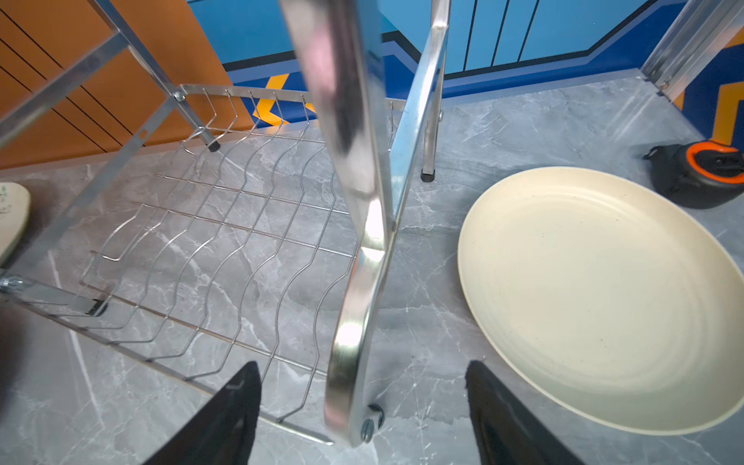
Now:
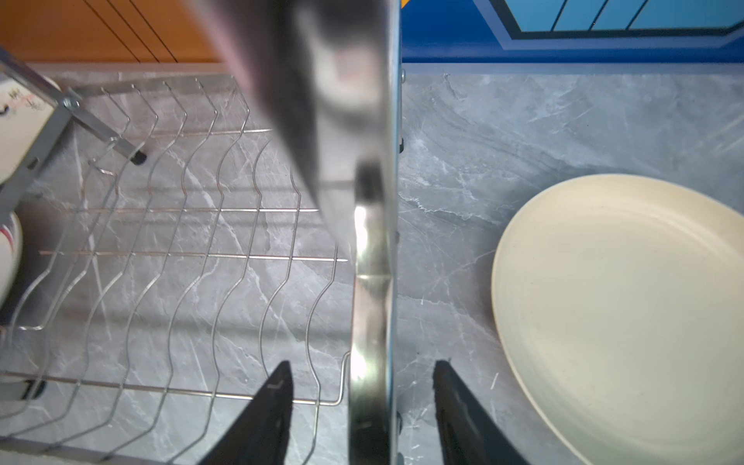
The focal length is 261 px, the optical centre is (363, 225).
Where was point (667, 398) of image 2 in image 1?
[620, 338]
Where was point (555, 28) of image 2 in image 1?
[465, 68]
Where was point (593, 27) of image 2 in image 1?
[493, 63]
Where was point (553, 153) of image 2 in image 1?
[487, 162]
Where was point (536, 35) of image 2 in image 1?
[453, 75]
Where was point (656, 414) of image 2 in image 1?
[616, 354]
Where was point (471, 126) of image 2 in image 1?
[418, 153]
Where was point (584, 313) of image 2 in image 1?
[540, 285]
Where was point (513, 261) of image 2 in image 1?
[474, 255]
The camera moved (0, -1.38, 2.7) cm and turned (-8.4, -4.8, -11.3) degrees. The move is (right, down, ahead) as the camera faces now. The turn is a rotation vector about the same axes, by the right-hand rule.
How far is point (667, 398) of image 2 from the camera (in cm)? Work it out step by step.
Same point in image 1: (620, 338)
Lens distortion: small, but non-square pixels can throw off triangulation
Depth ≈ 17.0 cm
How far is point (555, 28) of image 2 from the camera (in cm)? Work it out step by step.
Same point in image 1: (465, 68)
Lens distortion: small, but non-square pixels can throw off triangulation
Depth ≈ 28.9 cm
